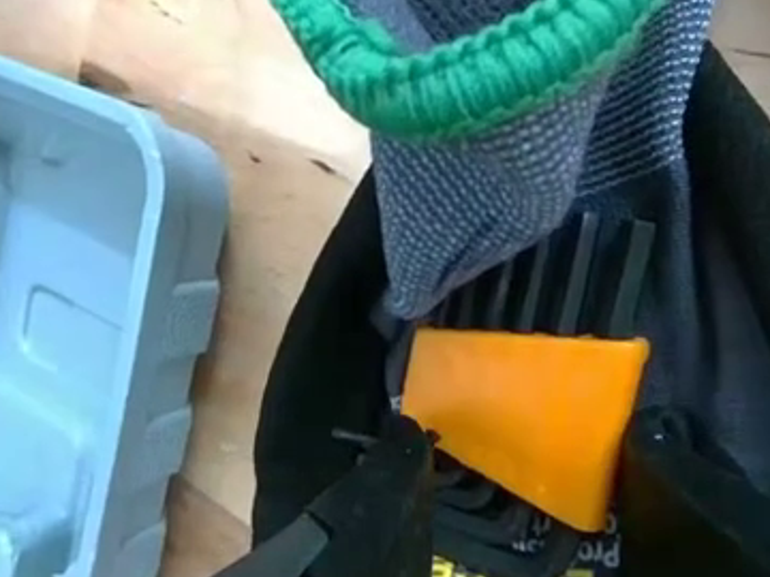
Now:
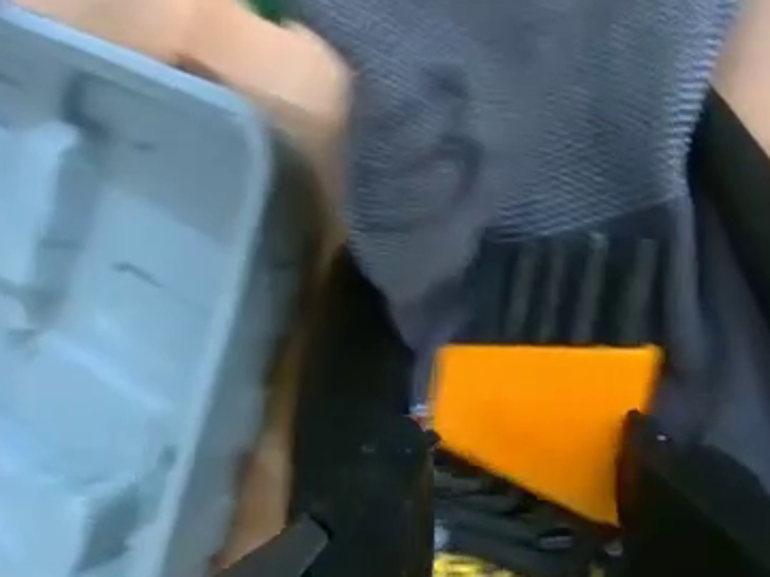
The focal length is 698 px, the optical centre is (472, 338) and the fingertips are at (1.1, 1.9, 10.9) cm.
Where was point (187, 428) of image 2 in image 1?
[105, 458]
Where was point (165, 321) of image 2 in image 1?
[85, 345]
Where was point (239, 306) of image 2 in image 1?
[146, 326]
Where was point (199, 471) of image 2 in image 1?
[117, 503]
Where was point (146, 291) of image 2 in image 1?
[64, 314]
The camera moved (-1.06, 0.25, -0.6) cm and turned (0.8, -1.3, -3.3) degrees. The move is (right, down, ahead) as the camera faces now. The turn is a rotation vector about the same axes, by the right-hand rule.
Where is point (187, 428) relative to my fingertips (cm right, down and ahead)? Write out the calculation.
Same point in image 1: (105, 458)
Lens distortion: small
With the camera's turn undone = (105, 458) rotated by (-0.8, 1.3, 3.3) degrees = (118, 446)
Shift in x = 118 - 187 = -69 px
Pixels from centre = 118 - 472 = -354 px
Depth = (focal length * move right - pixels from centre * move ahead) / shift = (698 * (-1.06) - (-354) * (-0.6)) / (-69) = (-739.88 - 212.4) / (-69) = -952.28 / (-69) = 13.8 cm
Right of the camera = (x - centre x) * depth / focal length = (187 - 472) * 13.8 / 698 = -5.6 cm
Down from the camera = (y - centre y) * depth / focal length = (428 - 338) * 13.8 / 698 = 1.8 cm
From the fingertips = (right, down, depth) - fingertips = (-5.6, 1.8, 13.8) - (1.1, 1.9, 10.9) = (-6.7, -0.1, 2.9) cm
Between the fingers? no
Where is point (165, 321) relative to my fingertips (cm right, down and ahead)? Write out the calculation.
Same point in image 1: (85, 345)
Lens distortion: small
With the camera's turn undone = (85, 345) rotated by (-0.8, 1.3, 3.3) degrees = (105, 333)
Shift in x = 105 - 165 = -60 px
Pixels from centre = 105 - 472 = -367 px
Depth = (focal length * move right - pixels from centre * move ahead) / shift = (698 * (-1.06) - (-367) * (-0.6)) / (-60) = (-739.88 - 220.2) / (-60) = -960.08 / (-60) = 16.0 cm
Right of the camera = (x - centre x) * depth / focal length = (165 - 472) * 16.0 / 698 = -7.0 cm
Down from the camera = (y - centre y) * depth / focal length = (321 - 338) * 16.0 / 698 = -0.4 cm
From the fingertips = (right, down, depth) - fingertips = (-7.0, -0.4, 16.0) - (1.1, 1.9, 10.9) = (-8.1, -2.3, 5.1) cm
Between the fingers? no
